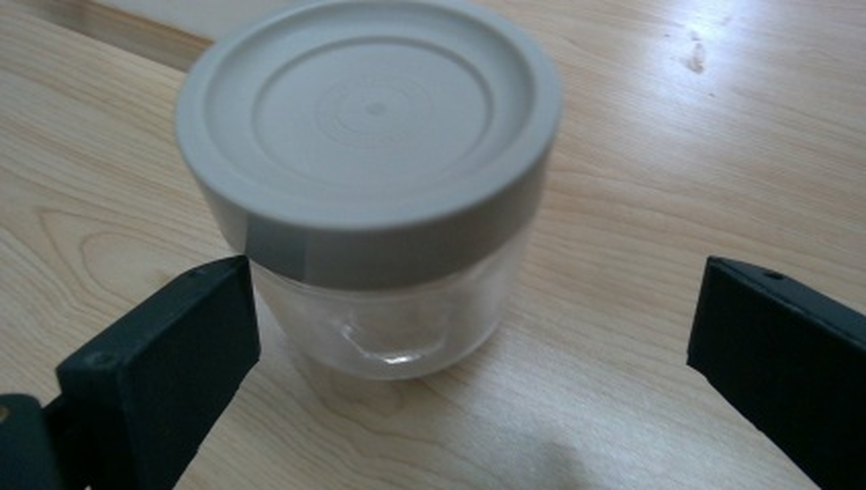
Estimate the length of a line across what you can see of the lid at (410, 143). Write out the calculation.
Physical size ≈ 7.0 cm
Endpoints: (180, 143), (550, 143)
Apparent size = 550 − 180 = 370 px
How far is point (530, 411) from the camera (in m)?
0.138
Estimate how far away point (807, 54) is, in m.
0.248
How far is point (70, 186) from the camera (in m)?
0.193
